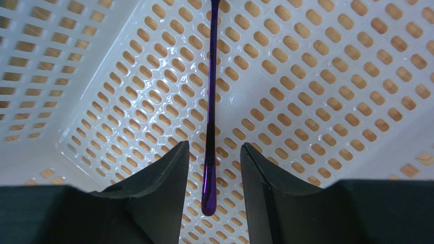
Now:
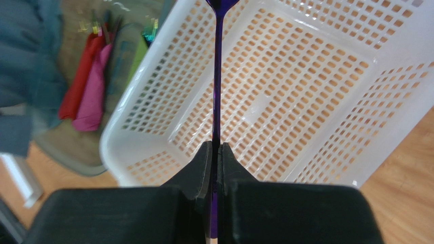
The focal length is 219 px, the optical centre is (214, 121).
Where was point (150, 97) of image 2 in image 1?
out of view
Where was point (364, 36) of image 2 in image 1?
out of view
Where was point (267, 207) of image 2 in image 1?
on the gripper
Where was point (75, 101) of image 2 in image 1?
out of view
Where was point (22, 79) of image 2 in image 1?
out of view
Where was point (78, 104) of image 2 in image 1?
out of view
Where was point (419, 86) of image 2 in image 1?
out of view
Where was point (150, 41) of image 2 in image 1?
out of view
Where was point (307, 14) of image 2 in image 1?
out of view
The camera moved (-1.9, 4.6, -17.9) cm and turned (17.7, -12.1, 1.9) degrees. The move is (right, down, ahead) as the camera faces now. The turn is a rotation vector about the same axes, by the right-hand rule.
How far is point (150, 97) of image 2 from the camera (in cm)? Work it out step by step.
Same point in image 1: out of view, so can't triangulate
Estimated depth ≈ 30.0 cm
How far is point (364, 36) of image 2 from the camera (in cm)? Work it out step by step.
Same point in image 1: out of view, so can't triangulate
Estimated depth ≈ 26.1 cm
